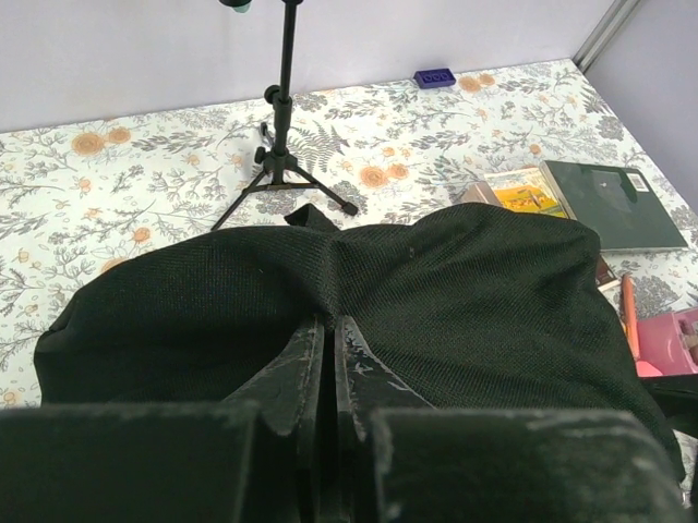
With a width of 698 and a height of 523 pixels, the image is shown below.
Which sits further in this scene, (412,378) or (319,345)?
(412,378)

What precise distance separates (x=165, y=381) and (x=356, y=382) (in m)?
0.085

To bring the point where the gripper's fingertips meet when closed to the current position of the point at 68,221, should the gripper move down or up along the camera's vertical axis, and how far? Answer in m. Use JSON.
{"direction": "up", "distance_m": 0.068}

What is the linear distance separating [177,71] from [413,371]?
602 millimetres

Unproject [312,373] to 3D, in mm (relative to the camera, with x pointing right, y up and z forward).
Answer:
(-8, -23, 95)

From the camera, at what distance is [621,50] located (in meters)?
0.854

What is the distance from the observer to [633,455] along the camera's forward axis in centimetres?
3.2

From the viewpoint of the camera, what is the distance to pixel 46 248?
531 mm

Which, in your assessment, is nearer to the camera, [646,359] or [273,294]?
[273,294]

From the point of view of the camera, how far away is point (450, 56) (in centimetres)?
78.9

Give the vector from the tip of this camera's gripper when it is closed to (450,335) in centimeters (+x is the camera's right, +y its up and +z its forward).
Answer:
(4.0, -0.4, 0.9)

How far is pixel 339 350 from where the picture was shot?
0.366 ft

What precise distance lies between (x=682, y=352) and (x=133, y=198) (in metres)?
0.691

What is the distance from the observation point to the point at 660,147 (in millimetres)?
831

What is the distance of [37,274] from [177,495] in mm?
592

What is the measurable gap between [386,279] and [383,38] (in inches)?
25.58

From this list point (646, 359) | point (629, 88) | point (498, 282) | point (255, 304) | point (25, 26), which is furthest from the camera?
point (629, 88)

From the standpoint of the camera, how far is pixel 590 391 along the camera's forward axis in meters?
0.171

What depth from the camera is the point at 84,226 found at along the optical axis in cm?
55.4

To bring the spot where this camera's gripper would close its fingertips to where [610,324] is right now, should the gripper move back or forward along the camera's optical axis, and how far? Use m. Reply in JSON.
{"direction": "forward", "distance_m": 0.032}

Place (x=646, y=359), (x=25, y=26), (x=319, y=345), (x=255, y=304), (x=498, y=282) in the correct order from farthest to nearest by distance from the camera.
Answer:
(x=646, y=359)
(x=25, y=26)
(x=498, y=282)
(x=255, y=304)
(x=319, y=345)

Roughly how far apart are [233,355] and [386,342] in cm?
4.8

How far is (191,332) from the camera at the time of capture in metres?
0.143

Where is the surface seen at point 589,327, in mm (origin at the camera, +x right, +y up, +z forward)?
(90, -25, 177)

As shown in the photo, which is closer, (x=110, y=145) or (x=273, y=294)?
(x=273, y=294)

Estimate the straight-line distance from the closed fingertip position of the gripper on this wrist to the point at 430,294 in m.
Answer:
0.035

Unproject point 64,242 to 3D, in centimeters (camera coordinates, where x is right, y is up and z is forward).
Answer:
(-33.4, 2.2, 53.9)
